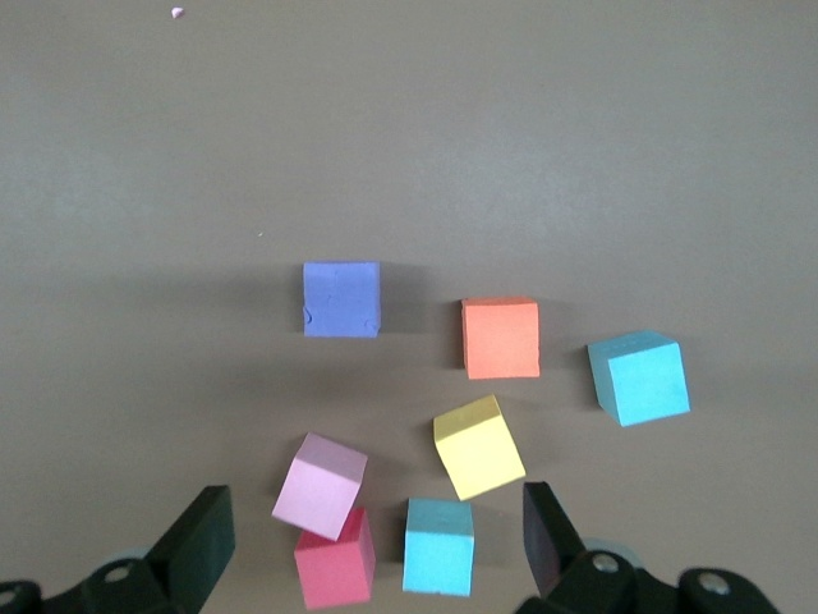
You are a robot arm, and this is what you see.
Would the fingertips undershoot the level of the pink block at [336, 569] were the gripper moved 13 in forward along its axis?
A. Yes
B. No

B

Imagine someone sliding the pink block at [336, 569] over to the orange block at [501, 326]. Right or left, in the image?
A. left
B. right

B

